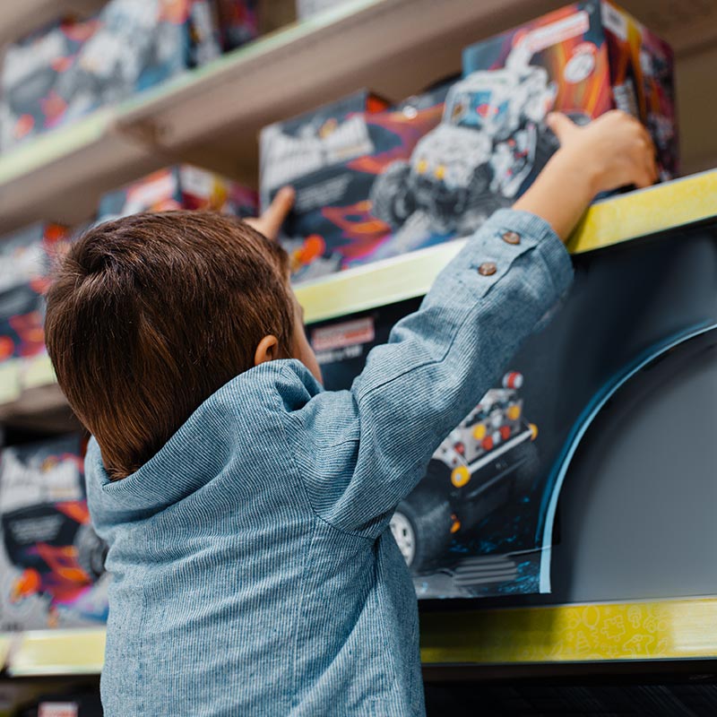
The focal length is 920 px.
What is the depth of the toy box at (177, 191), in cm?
120.9
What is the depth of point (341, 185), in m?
1.03
